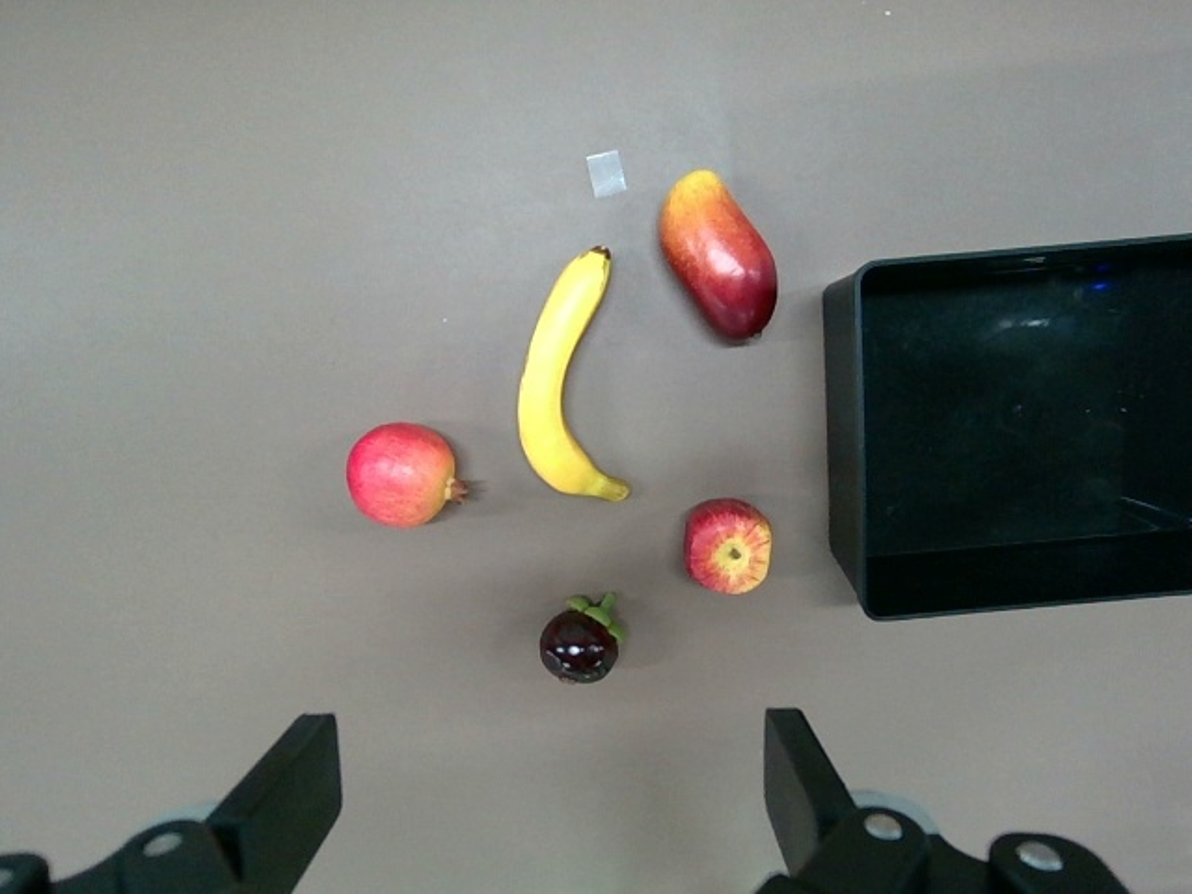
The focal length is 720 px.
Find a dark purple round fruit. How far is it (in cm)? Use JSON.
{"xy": [578, 647], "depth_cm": 54.4}
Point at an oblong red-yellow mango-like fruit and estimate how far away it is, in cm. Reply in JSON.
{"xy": [717, 252], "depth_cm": 48.7}
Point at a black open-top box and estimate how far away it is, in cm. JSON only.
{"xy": [1012, 386], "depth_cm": 55.9}
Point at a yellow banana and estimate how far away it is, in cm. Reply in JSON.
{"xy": [552, 447], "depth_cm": 53.3}
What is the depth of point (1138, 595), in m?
0.47
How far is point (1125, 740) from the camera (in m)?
0.61
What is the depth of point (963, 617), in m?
0.60
